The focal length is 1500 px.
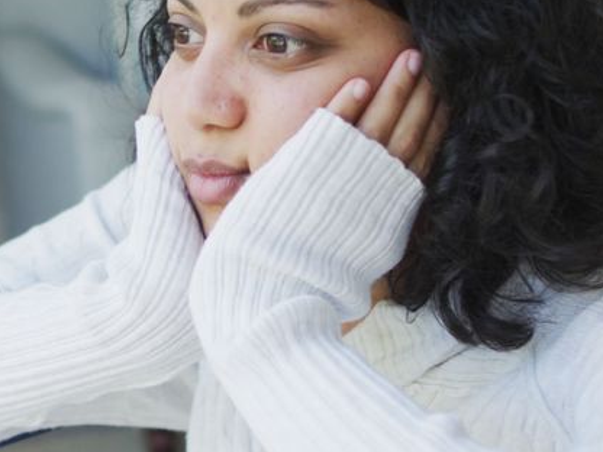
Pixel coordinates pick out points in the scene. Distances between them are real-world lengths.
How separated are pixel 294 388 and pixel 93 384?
0.23m

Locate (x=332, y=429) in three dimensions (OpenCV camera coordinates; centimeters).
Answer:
(2, 11, 80)

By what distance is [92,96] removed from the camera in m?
2.26

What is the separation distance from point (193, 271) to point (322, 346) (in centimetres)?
12

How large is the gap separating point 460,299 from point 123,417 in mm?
305

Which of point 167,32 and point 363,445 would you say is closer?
point 363,445

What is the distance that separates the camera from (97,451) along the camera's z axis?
2444mm

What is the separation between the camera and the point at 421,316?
40.3 inches

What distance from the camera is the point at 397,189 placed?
35.0 inches

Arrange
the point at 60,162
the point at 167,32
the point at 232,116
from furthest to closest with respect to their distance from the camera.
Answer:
the point at 60,162 > the point at 167,32 > the point at 232,116

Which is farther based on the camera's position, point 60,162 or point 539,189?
point 60,162

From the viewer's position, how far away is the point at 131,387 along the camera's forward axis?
1.01 m

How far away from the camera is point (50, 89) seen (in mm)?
2316

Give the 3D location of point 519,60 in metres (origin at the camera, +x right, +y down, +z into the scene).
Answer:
(0.13, -0.10, 0.93)

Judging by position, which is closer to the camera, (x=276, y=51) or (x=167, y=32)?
(x=276, y=51)

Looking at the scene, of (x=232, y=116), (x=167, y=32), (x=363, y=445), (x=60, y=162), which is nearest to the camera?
(x=363, y=445)

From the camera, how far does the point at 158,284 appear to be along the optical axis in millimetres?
950

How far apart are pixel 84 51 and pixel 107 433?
68 cm

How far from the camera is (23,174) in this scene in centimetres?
256

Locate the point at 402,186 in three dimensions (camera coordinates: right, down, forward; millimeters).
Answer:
(59, -24, 892)

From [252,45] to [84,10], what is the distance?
183cm

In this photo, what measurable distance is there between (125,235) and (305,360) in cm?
38

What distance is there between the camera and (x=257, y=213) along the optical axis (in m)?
0.85
